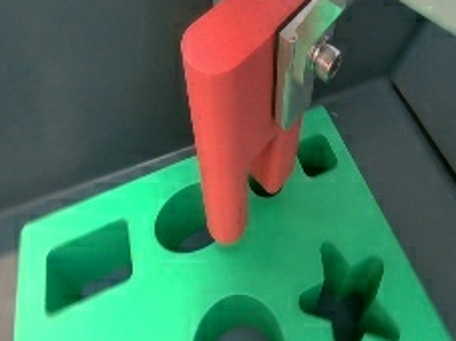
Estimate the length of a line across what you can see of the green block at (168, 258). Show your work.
Actual span ≈ 24.3 cm
Edge pixels: (21, 258), (404, 258)
Span in the image = 404 - 21 = 383 px
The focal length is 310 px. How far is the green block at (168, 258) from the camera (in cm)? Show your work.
Distance from the camera = focal length * actual span / span in the image = 310 * 24.3 / 383 = 19.7 cm
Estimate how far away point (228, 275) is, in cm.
19.1
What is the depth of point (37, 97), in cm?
24.0
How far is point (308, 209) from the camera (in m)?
0.211
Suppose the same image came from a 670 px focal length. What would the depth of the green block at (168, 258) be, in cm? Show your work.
Distance from the camera = focal length * actual span / span in the image = 670 * 24.3 / 383 = 42.5 cm
